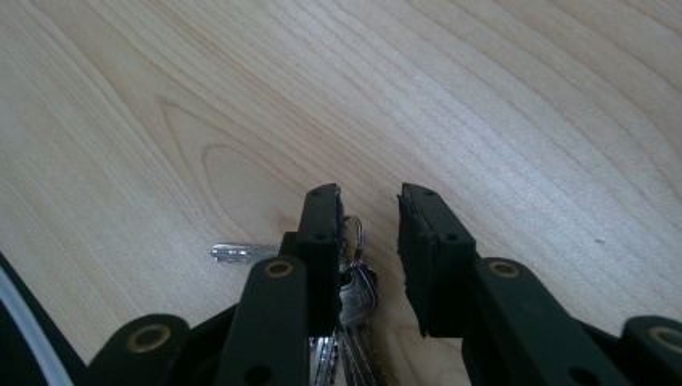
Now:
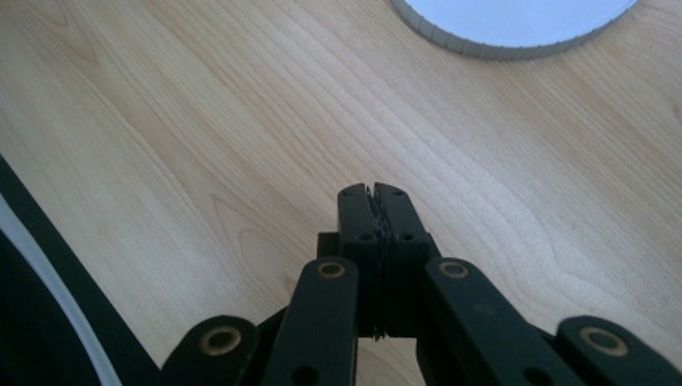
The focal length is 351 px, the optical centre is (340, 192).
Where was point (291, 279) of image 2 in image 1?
[287, 219]
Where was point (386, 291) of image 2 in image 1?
on the gripper
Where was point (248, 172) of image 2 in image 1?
[212, 57]
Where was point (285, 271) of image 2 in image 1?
[277, 205]
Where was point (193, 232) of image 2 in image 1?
[134, 157]
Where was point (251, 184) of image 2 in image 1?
[218, 73]
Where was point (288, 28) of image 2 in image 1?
out of view
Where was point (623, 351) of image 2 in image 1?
on the gripper
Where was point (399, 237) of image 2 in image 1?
on the gripper
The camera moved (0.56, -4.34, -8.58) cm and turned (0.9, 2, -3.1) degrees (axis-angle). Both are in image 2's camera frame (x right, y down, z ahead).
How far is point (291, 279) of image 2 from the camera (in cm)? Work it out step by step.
In image 1: (287, 219)
Lens distortion: small
Without the rotation = (287, 219) rotated by (-0.9, -2, 3.1) degrees = (273, 221)
Parallax in y = 221 − 279 = -58 px
Pixels from centre = 221 − 192 = 29 px
Depth = (focal length × move down − pixels from centre × move ahead) / parallax = (351 × (-4.34) − 29 × (-8.58)) / (-58) = (-1523.34 − (-248.82)) / (-58) = -1274.52 / (-58) = 22.0 cm
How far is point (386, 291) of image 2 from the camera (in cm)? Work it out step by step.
In image 1: it moves with the camera, so can't triangulate
Depth by eye ≈ 8.0 cm
